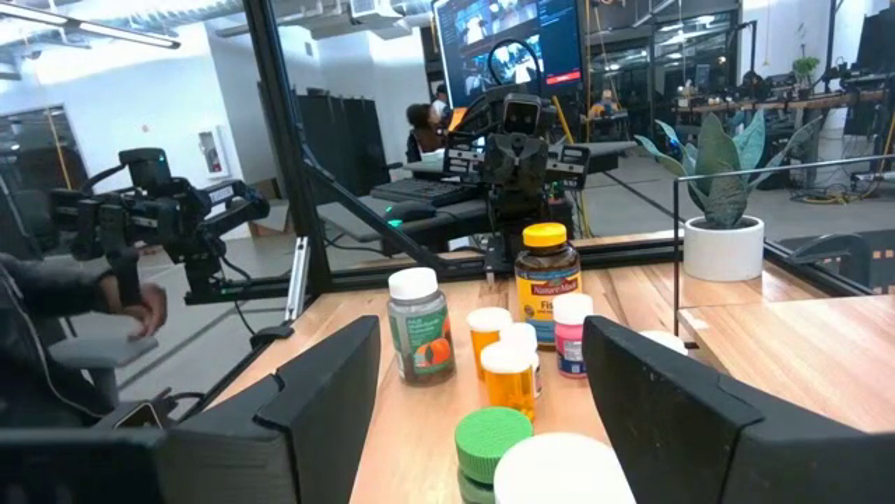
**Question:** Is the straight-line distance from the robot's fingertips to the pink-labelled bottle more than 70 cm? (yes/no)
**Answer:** no

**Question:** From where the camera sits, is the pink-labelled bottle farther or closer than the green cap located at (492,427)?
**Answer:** farther

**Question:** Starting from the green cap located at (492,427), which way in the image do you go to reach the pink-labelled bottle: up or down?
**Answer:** up

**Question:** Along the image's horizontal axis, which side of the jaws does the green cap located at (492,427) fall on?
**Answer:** right

